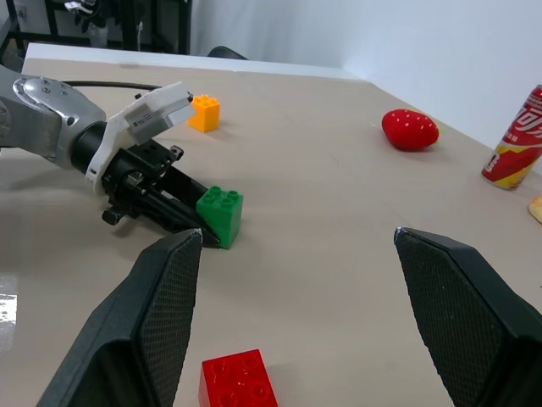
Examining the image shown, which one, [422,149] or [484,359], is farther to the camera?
[422,149]

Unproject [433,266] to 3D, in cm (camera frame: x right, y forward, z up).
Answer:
(4.0, 8.1, -1.5)

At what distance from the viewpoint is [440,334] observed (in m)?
0.078

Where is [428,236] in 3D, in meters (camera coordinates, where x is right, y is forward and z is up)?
(0.041, 0.087, -0.009)

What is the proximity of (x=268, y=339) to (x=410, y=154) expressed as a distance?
16.43 inches

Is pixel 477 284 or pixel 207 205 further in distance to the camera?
pixel 207 205

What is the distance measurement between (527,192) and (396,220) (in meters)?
0.282

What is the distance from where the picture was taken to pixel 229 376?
15.8 cm

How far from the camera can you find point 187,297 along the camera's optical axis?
8.6 centimetres

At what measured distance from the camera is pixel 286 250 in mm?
293

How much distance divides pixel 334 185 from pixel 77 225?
0.890 feet

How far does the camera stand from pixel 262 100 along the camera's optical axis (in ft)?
1.979

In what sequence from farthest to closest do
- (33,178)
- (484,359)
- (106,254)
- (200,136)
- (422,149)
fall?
(422,149) > (200,136) > (33,178) > (106,254) > (484,359)

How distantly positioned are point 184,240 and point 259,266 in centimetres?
19.1

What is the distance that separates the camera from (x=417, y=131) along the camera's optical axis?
525 millimetres

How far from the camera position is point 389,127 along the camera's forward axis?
1.769ft

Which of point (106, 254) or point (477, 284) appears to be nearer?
point (477, 284)

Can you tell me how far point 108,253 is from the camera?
0.836 feet

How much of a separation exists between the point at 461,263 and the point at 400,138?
1.632 feet

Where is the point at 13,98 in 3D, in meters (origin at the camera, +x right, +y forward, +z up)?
(-0.183, 0.238, 0.075)

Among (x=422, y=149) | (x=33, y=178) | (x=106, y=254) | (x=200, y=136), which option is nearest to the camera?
(x=106, y=254)

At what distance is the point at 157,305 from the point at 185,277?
0.72 inches

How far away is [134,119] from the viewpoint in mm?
234
